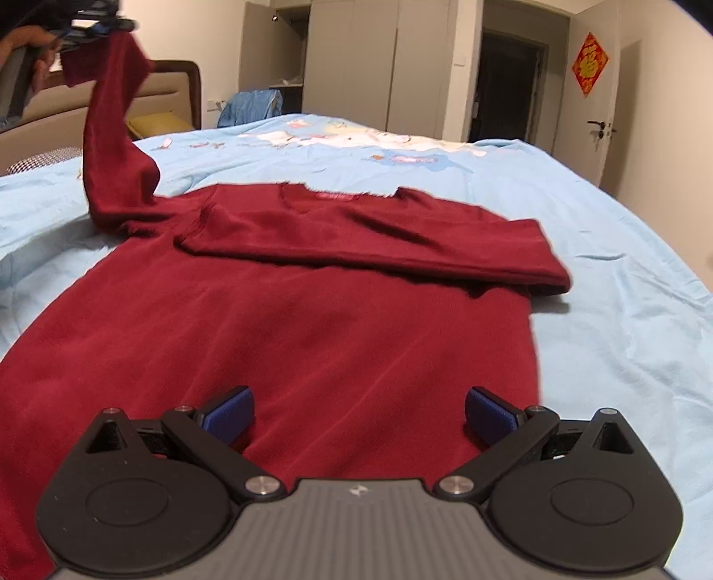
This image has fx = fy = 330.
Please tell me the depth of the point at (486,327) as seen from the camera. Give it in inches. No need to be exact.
8 inches.

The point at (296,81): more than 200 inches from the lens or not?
No.

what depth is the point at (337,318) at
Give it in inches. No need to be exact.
8 inches.

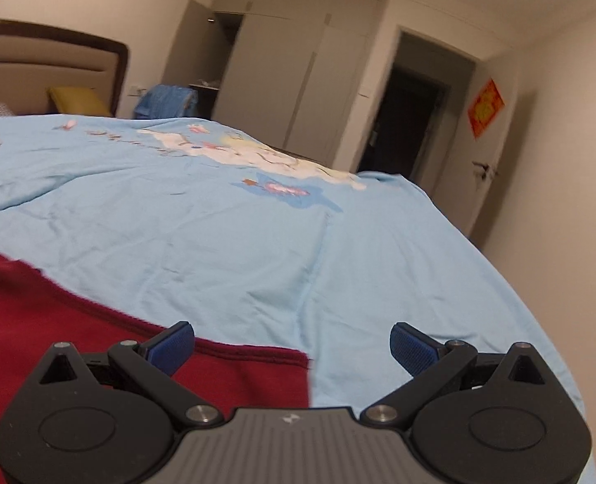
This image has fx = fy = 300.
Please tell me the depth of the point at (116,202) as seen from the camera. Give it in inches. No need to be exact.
17 inches.

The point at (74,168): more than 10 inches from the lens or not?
Yes.

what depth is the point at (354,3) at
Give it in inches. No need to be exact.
91 inches.

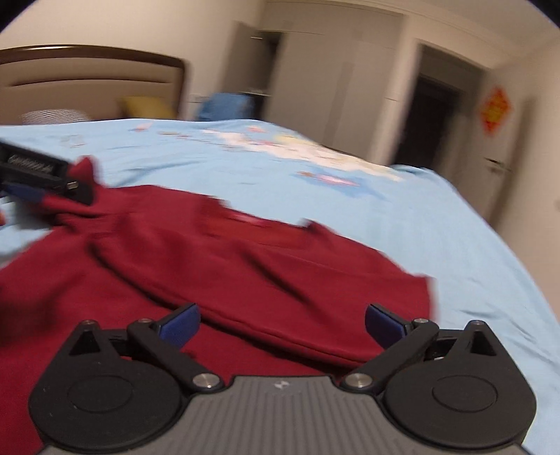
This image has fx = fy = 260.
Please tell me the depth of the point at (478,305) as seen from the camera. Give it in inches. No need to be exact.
11 inches.

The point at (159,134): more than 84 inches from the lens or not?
No.

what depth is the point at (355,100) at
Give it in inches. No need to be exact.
97 inches.

